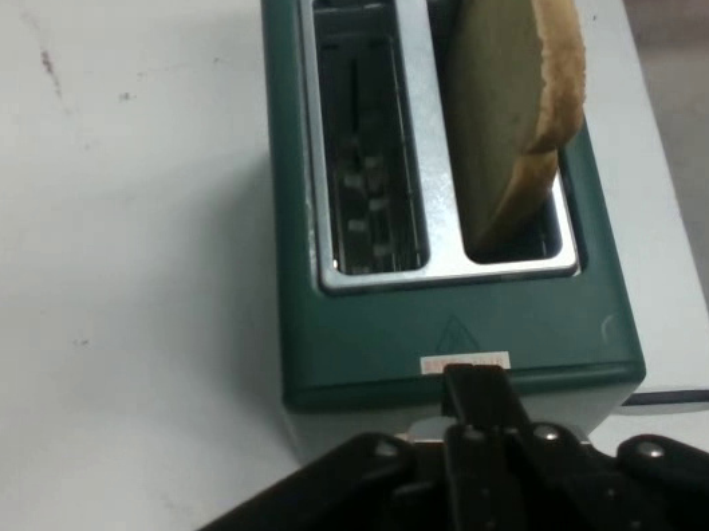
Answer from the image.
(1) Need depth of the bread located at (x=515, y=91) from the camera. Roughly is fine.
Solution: 30 cm
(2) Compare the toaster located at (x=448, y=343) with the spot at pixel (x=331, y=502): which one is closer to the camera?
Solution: the spot at pixel (x=331, y=502)
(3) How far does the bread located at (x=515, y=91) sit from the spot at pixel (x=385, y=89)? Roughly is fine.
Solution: 11 cm
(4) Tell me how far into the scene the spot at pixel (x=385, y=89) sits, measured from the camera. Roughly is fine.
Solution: 40 cm
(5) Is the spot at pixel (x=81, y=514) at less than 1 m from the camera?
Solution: yes
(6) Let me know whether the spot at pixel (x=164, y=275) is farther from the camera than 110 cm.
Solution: no
